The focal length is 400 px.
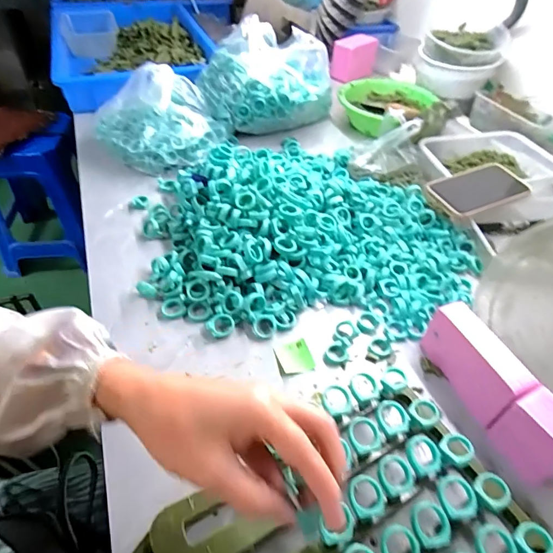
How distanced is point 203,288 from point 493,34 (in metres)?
0.863

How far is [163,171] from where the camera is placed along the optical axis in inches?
27.51

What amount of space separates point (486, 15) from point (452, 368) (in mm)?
1240

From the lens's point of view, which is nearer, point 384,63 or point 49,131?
point 384,63

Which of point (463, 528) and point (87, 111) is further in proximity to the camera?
point (87, 111)

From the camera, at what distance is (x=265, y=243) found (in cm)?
51.4

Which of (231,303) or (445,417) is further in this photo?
(231,303)

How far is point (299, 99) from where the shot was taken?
0.726m

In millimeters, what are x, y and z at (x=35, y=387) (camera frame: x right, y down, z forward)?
(-155, 71, 251)

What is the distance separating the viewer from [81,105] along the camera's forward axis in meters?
0.837

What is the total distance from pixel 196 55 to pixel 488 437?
1.026 metres

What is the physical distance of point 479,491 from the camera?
350mm

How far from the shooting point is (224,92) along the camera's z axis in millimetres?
734

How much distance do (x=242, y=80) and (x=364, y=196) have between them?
0.319 meters

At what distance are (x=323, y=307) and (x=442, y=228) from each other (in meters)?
0.228

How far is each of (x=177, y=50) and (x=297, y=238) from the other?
0.819 m

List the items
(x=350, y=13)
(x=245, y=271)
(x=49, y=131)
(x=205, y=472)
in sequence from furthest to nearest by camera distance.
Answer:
(x=49, y=131) → (x=350, y=13) → (x=245, y=271) → (x=205, y=472)

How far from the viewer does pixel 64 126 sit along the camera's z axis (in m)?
1.347

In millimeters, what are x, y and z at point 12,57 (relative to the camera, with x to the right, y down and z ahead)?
(-1371, -1135, 1977)

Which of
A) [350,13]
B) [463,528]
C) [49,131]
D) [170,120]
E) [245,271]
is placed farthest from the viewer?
[49,131]

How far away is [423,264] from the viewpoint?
0.550m

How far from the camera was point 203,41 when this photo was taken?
1054 mm

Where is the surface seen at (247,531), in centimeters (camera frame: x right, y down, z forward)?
(-2.3, 19.5, 31.1)
